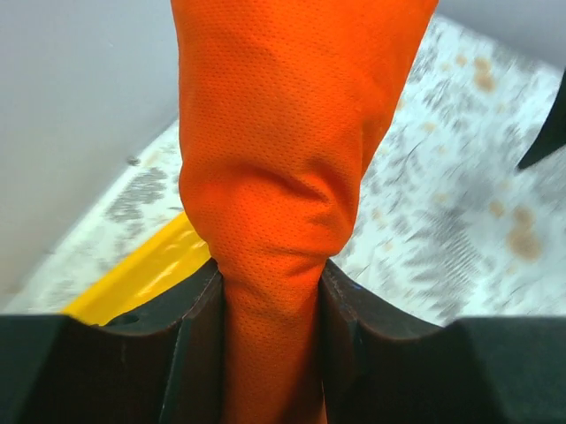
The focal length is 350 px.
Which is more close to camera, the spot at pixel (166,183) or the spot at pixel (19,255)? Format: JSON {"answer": "spot at pixel (19,255)"}
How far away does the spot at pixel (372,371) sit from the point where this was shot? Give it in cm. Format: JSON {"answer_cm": 6}
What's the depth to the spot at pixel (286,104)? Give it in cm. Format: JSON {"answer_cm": 10}
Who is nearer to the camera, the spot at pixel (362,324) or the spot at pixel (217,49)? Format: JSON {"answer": "spot at pixel (362,324)"}
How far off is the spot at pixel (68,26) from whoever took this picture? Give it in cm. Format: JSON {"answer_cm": 26}
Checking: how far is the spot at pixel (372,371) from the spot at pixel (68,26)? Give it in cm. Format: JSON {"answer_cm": 32}
